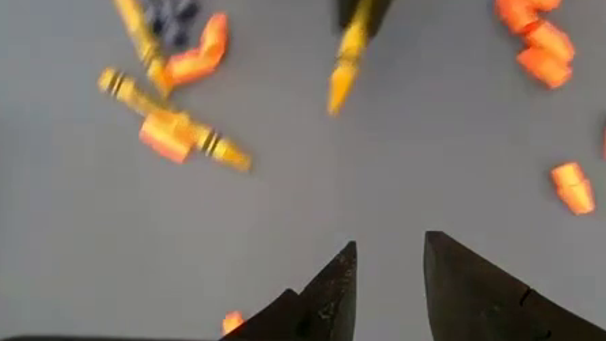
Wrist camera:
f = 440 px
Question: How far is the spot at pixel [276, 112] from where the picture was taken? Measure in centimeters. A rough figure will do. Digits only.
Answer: 23

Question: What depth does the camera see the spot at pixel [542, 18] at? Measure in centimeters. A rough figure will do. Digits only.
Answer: 22

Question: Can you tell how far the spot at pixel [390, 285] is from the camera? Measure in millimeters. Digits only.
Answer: 210

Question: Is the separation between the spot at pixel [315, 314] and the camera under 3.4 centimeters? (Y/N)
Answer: N

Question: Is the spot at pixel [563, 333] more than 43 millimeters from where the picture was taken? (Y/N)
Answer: Y

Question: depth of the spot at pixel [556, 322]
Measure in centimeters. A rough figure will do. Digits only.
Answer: 6

